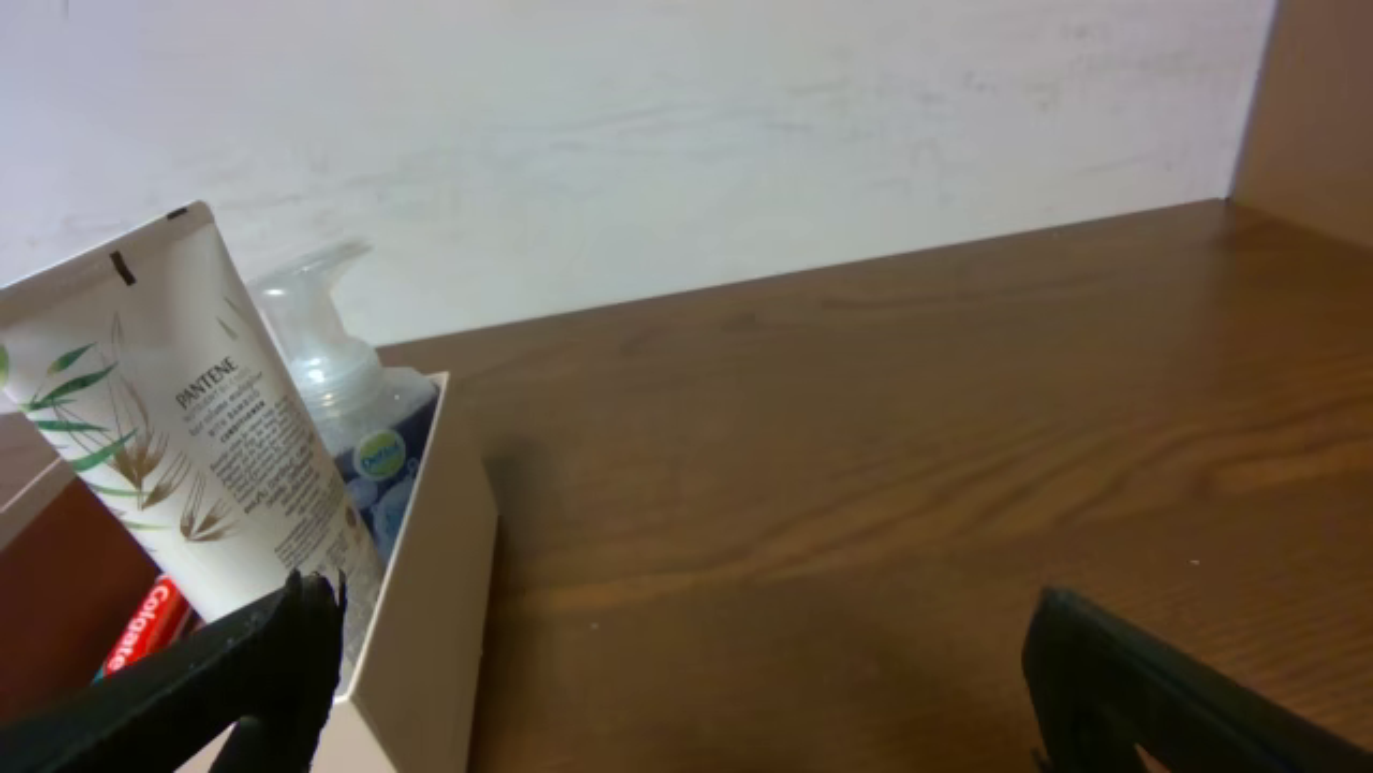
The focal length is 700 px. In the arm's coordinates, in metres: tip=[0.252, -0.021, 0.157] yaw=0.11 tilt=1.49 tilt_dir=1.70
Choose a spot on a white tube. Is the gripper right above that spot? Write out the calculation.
White tube: at (144, 376)
Spot straight below the gripper: below the picture
Gap right in the picture ≈ -0.132 m
Gap up in the picture ≈ 0.083 m
Picture right, in the arm's axes = (cos(yaw), sin(yaw)) = (cos(0.11), sin(0.11)) = (0.994, 0.110)
Picture up, in the arm's axes = (-sin(yaw), cos(yaw)) = (-0.110, 0.994)
Move = gap right * picture right + gap up * picture up = -0.132 * (0.994, 0.110) + 0.083 * (-0.110, 0.994) = (-0.140, 0.068) m
New position = tip + move = (0.252, -0.021) + (-0.140, 0.068) = (0.112, 0.047) m
Distance to move = sqrt((-0.140)^2 + 0.068^2) = 0.156 m
Lined up (within 0.02 m)? 0.156 >= 0.02, so no
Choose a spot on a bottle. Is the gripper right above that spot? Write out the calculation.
Bottle: at (370, 400)
Spot straight below the gripper: below the picture
Gap right in the picture ≈ -0.148 m
Gap up in the picture ≈ 0.191 m
Picture right, in the arm's axes = (cos(yaw), sin(yaw)) = (cos(0.11), sin(0.11)) = (0.994, 0.110)
Picture up, in the arm's axes = (-sin(yaw), cos(yaw)) = (-0.110, 0.994)
Move = gap right * picture right + gap up * picture up = -0.148 * (0.994, 0.110) + 0.191 * (-0.110, 0.994) = (-0.168, 0.174) m
New position = tip + move = (0.252, -0.021) + (-0.168, 0.174) = (0.084, 0.153) m
Distance to move = sqrt((-0.168)^2 + 0.174^2) = 0.242 m
Lined up (within 0.02 m)? 0.242 >= 0.02, so no
